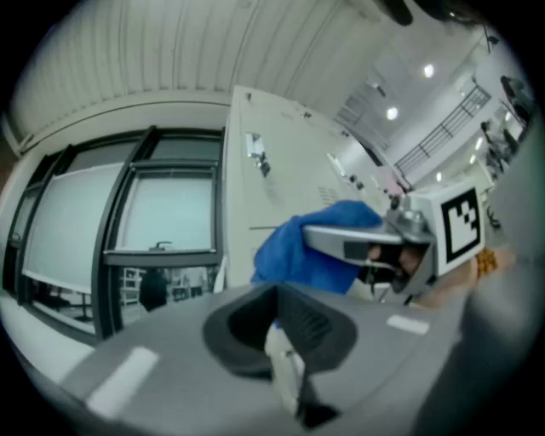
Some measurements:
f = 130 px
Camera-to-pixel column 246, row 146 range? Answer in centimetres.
Maybe 27.5 cm.
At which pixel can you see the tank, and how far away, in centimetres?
This photo doesn't show any tank.
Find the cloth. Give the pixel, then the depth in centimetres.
column 297, row 247, 14.1 cm
